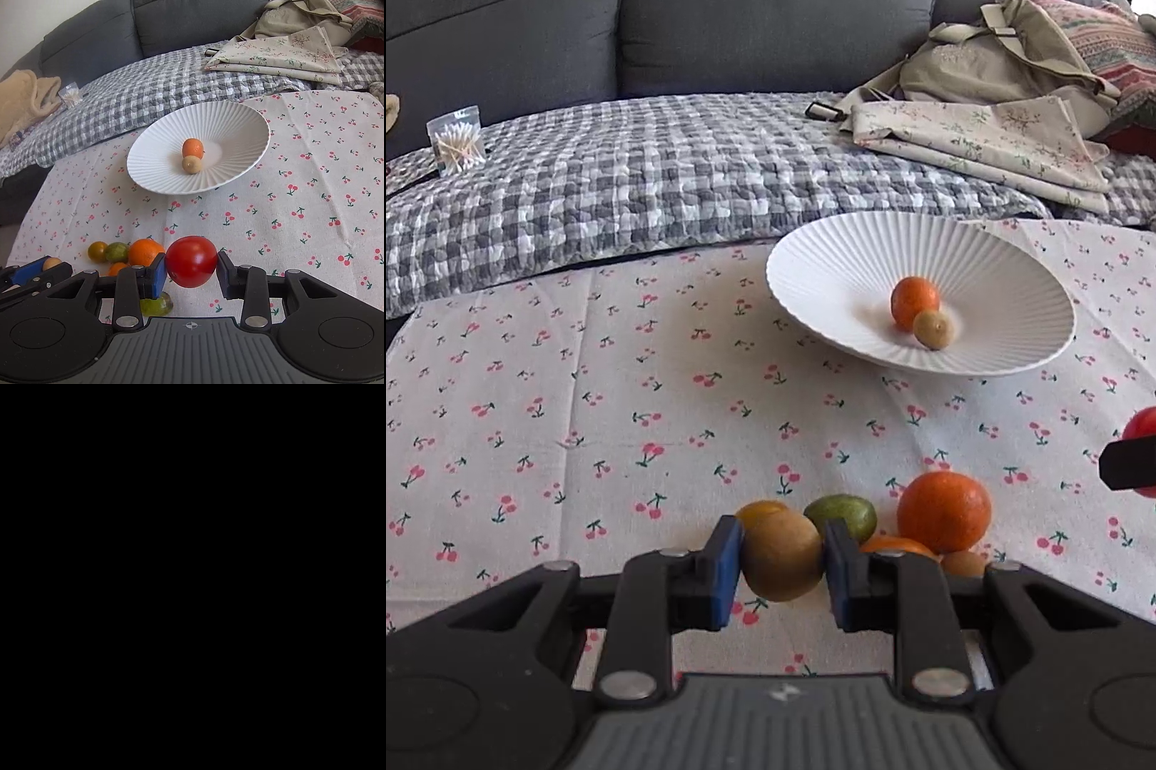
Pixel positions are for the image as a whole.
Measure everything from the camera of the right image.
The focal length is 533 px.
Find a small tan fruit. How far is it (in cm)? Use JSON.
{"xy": [934, 328], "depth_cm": 32.1}
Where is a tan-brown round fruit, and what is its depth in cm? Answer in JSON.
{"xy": [784, 561], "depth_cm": 13.7}
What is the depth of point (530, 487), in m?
0.269
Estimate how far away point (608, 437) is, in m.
0.297
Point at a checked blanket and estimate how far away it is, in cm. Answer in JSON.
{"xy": [649, 174], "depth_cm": 46.1}
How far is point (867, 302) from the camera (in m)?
0.377
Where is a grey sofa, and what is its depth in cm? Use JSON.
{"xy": [649, 3], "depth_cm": 73.7}
